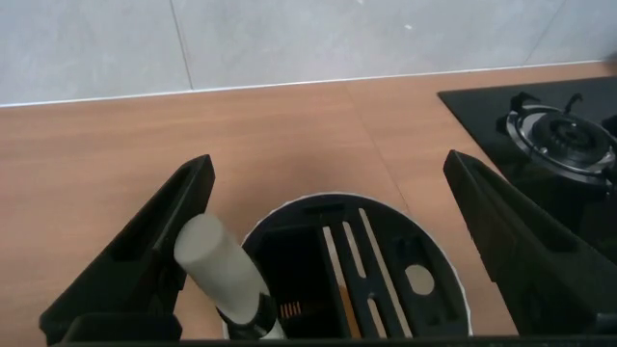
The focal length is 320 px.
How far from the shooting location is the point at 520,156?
19.32 inches

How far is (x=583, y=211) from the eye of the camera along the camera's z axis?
0.43 metres

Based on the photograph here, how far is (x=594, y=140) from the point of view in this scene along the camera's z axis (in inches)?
19.04

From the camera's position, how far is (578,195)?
1.469ft

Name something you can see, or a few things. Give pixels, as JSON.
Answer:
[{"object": "white utensil handle", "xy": [217, 259]}]

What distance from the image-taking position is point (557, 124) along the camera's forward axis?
1.642ft

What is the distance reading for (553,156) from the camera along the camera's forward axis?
0.48 meters

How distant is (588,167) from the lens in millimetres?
462

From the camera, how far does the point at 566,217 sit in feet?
1.38
